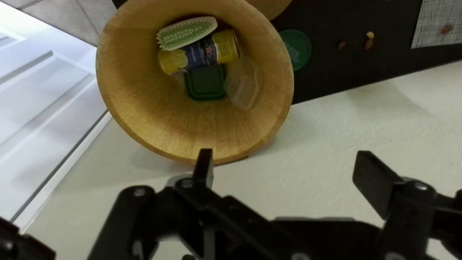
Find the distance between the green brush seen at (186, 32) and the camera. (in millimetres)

441 mm.

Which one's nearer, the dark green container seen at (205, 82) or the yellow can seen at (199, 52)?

The yellow can.

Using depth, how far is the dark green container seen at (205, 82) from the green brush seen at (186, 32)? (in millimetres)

133 mm.

